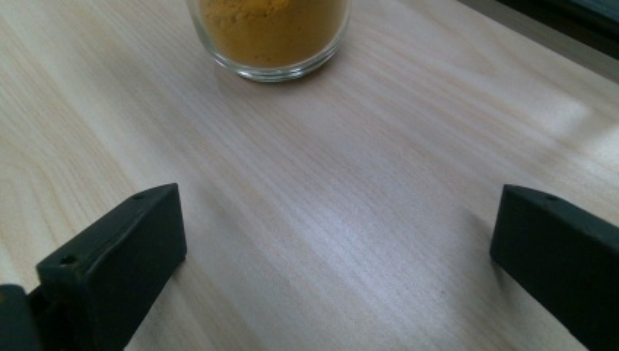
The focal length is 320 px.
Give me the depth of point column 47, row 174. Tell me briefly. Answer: Maybe 4.0 inches.
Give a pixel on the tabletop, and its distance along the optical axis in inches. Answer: column 351, row 204, 3.9 inches
